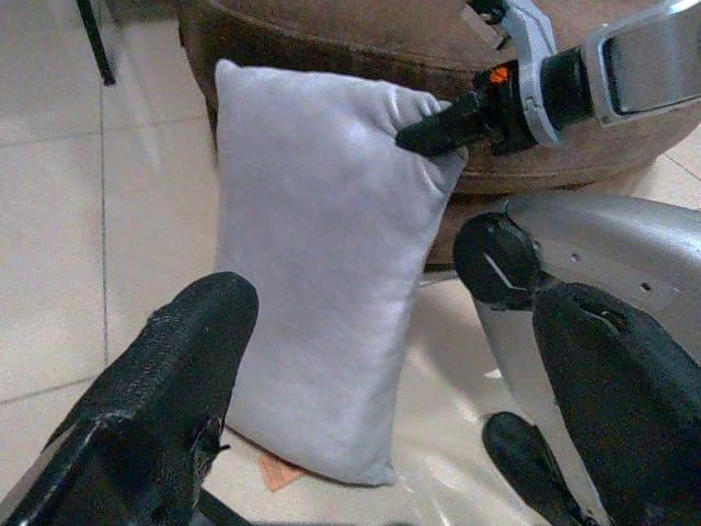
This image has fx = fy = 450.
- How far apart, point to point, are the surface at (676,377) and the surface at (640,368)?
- 0.5 centimeters.
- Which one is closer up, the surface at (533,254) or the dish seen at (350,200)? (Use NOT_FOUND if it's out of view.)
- NOT_FOUND
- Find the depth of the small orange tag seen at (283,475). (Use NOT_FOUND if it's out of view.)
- 53.7 centimeters.
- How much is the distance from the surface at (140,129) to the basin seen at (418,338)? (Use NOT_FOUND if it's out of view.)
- NOT_FOUND
